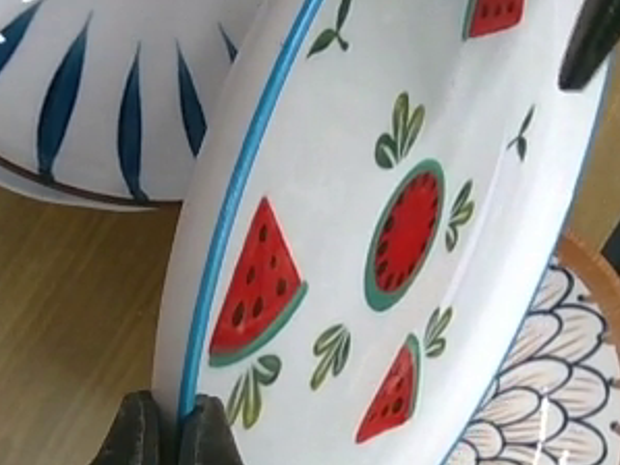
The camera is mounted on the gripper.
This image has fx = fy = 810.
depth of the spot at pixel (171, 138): 259 millimeters.
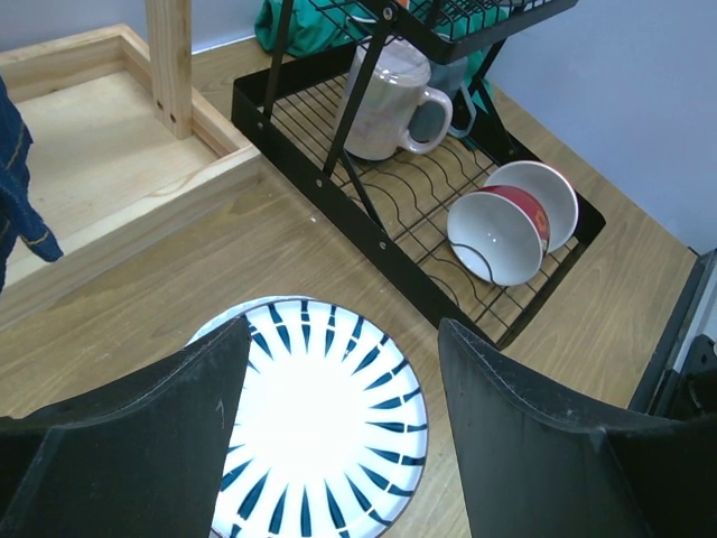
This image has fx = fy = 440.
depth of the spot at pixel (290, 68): 535 millimeters.
